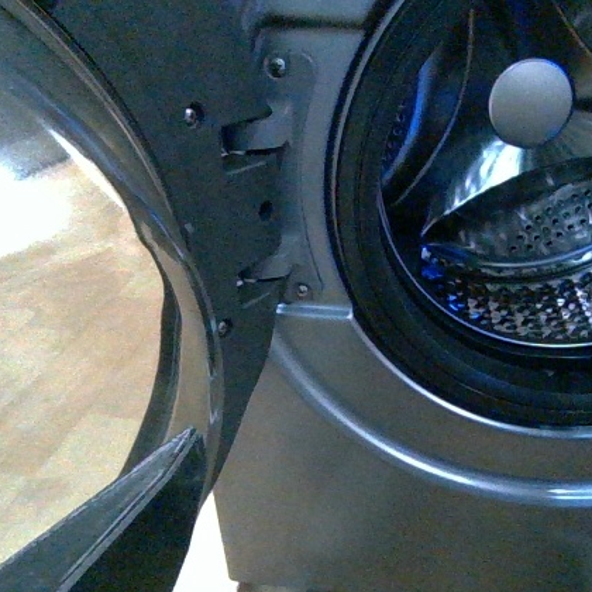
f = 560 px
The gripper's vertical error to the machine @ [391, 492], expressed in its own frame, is 12 inches down.
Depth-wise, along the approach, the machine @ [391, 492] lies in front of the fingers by 12 inches.
